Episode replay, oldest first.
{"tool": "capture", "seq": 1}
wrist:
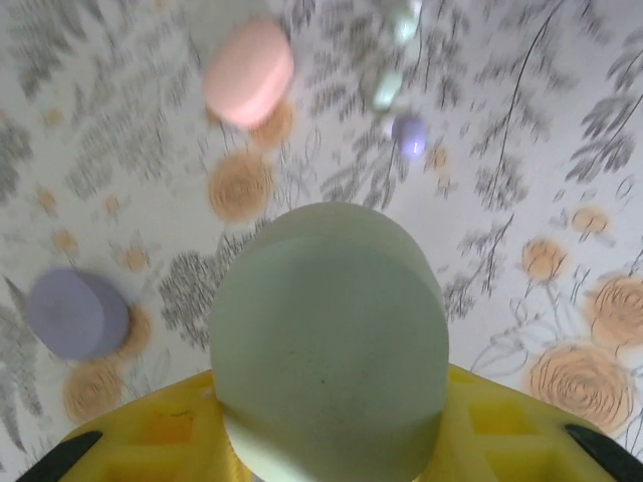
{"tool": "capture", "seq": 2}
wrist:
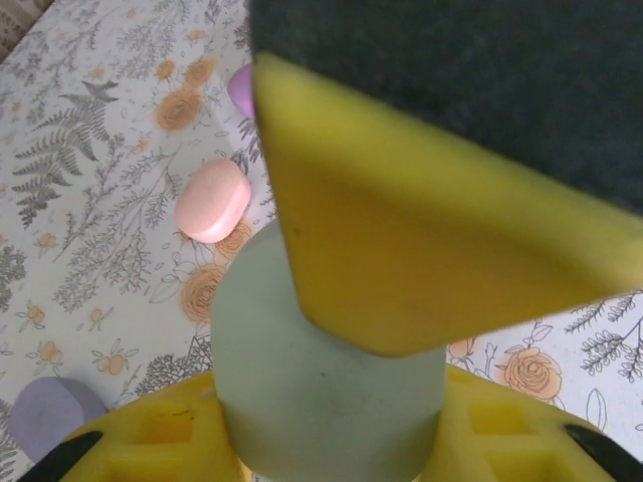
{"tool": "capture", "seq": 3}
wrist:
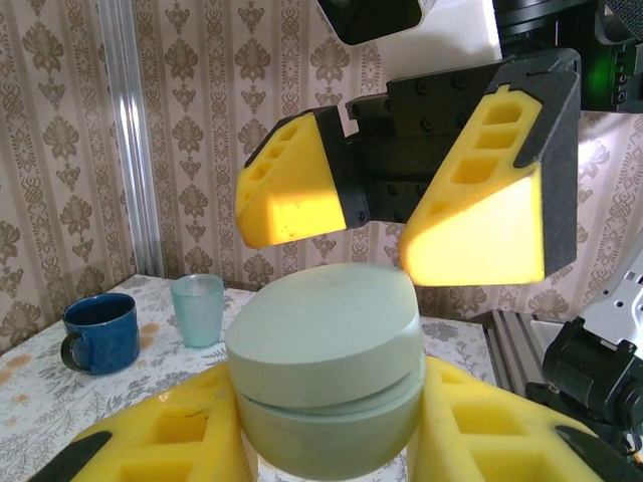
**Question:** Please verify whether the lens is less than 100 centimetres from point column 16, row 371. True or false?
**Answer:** True

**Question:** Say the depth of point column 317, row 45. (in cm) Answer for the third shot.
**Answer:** 65.9

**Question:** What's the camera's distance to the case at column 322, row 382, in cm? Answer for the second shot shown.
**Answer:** 5.9

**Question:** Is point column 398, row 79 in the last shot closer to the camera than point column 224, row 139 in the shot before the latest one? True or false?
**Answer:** True

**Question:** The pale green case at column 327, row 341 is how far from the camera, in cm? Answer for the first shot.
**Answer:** 6.3

